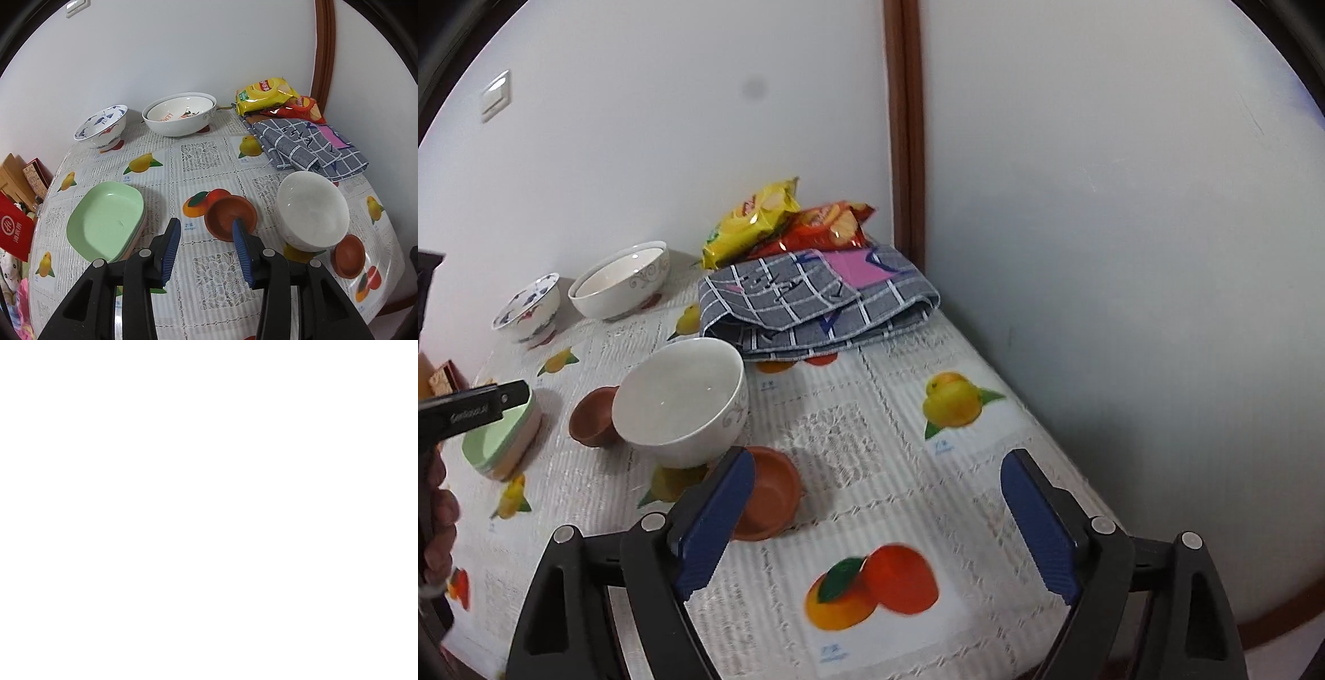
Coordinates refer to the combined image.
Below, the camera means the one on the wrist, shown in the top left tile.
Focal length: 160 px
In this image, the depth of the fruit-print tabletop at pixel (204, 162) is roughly 12.8 inches.
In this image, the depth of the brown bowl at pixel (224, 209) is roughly 9.2 inches.
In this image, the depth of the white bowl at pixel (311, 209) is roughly 8.8 inches.
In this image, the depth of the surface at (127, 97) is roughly 16.4 inches.
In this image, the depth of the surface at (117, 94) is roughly 15.7 inches.
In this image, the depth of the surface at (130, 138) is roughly 16.3 inches.
